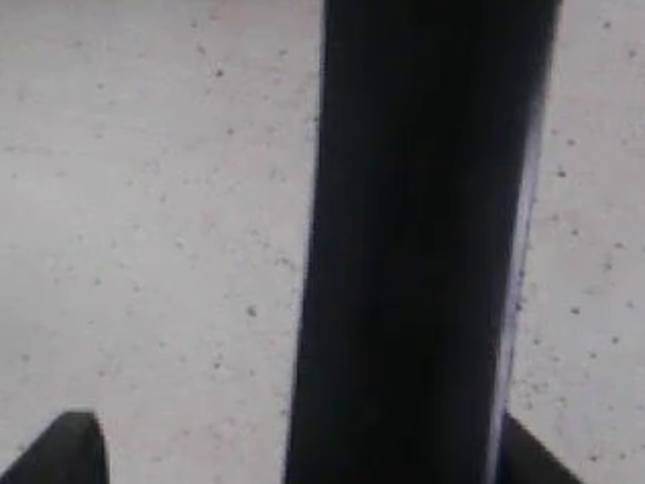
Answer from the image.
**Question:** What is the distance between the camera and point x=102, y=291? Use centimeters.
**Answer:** 16.4 cm

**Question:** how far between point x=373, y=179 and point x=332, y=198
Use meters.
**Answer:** 0.004 m

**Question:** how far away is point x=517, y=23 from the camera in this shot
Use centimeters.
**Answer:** 7.5 cm

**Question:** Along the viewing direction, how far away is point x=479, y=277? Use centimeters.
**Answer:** 7.9 cm

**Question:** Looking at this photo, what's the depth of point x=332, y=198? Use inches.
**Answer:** 3.1 in

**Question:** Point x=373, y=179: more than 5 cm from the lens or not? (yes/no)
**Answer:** yes

